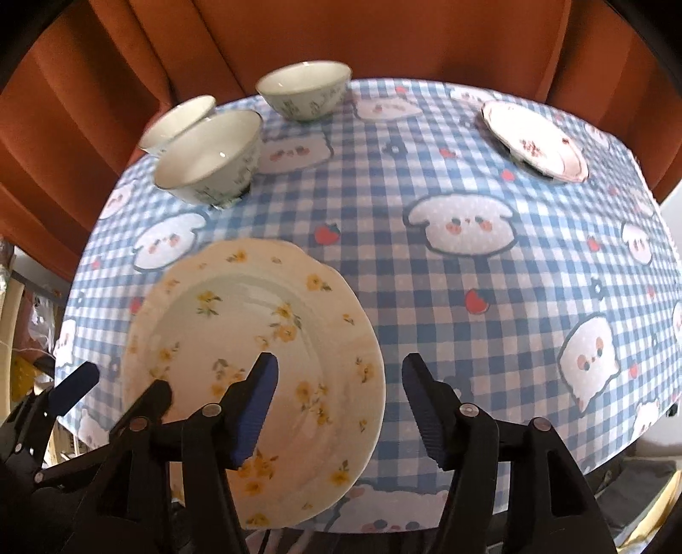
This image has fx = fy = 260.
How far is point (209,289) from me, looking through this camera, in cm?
~18.5 centimetres
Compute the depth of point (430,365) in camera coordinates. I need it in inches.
~7.2 inches
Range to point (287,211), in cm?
~24.8 centimetres
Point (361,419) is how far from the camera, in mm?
~134 millimetres
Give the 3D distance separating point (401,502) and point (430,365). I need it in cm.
~11.0 centimetres
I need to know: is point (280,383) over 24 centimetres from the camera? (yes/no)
no
